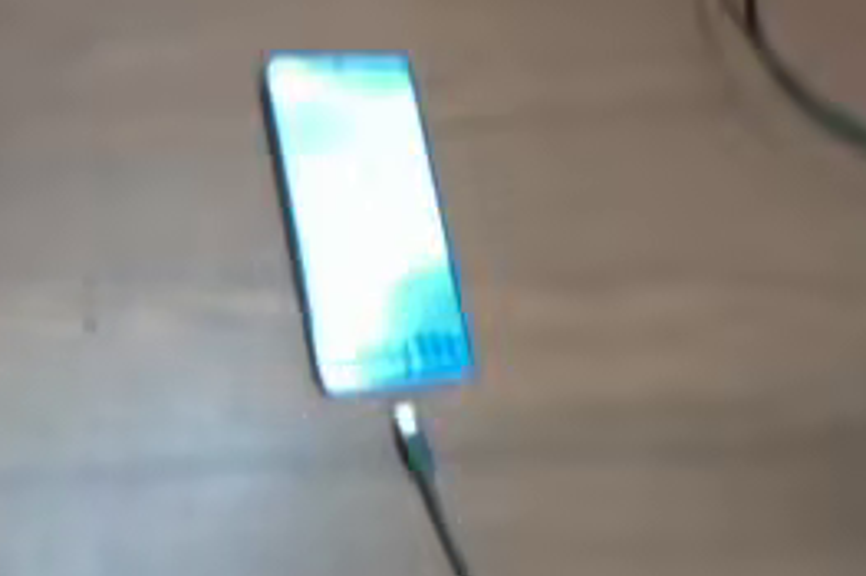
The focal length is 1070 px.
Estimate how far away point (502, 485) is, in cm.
49.8
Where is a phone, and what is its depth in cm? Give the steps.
Location: (344, 97)
Opposite edges: (334, 52), (399, 389)
Apparent size = sqrt((399 - 334)^2 + (389 - 52)^2) = 343 px
Actual size: about 16.8 cm
Distance = focal length * actual size / apparent size = 1070 * 16.8 / 343 = 52.4 cm
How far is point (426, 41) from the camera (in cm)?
54.0
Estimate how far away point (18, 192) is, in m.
0.456
